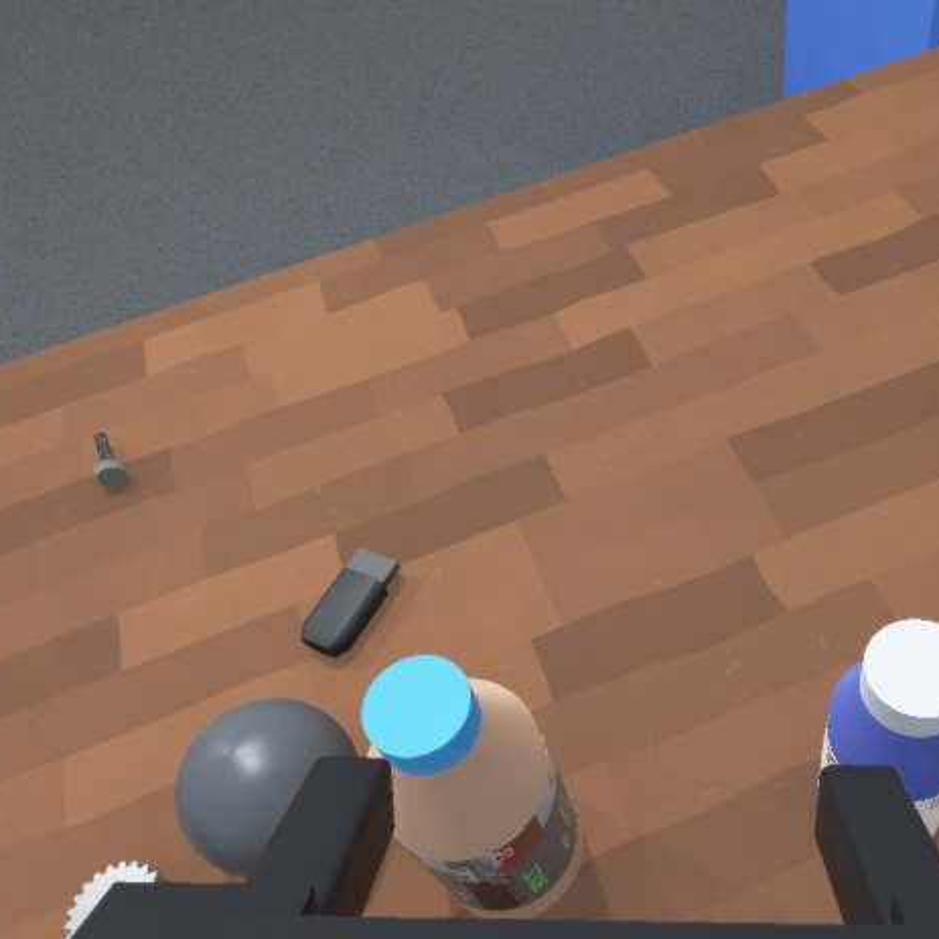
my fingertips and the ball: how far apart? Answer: Approx. 9.0 inches
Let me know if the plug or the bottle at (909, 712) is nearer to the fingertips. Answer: The bottle
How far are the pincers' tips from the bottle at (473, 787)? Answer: Approx. 5.7 inches
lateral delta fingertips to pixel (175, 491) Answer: Left by 8.8 inches
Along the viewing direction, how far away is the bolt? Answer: Approx. 18.9 inches
